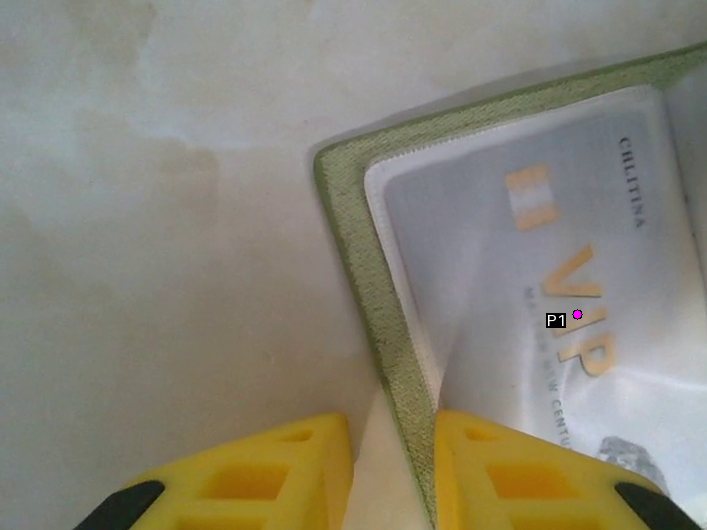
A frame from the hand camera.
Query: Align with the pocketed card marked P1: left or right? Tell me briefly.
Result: Right!
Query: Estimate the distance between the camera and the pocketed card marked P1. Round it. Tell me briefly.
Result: About 4 inches from the camera.
